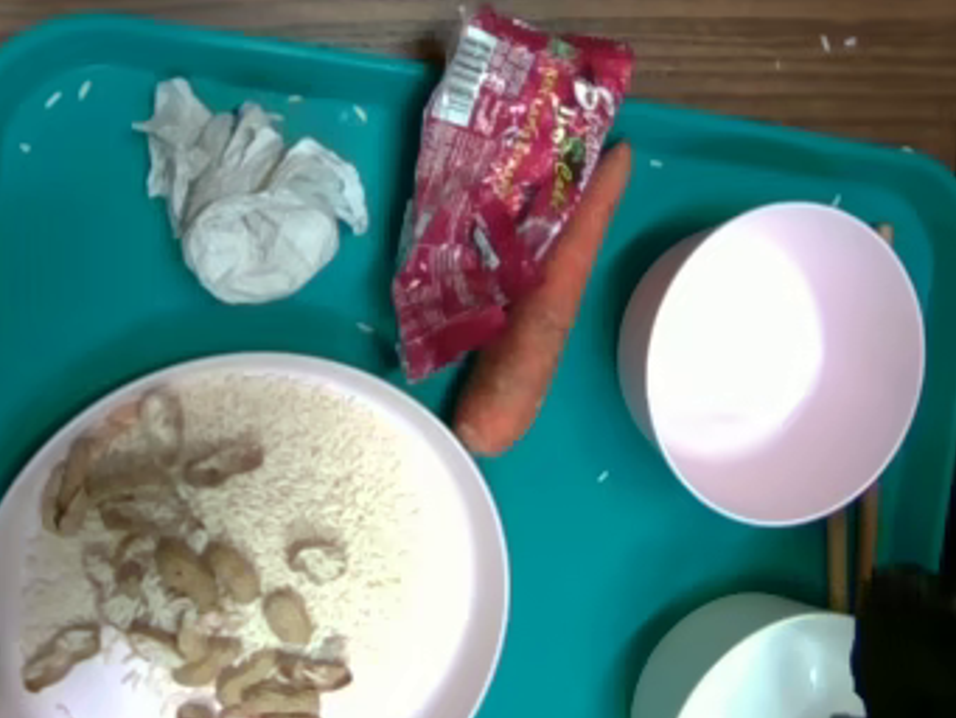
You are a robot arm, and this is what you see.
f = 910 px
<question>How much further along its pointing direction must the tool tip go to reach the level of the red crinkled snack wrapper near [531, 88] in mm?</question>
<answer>242</answer>
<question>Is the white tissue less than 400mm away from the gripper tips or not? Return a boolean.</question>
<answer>True</answer>
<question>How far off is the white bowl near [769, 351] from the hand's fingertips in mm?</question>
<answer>320</answer>
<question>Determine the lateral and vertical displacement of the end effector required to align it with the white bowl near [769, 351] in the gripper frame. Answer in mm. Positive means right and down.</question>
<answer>[145, 124]</answer>
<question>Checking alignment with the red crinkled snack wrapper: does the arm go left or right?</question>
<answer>right</answer>
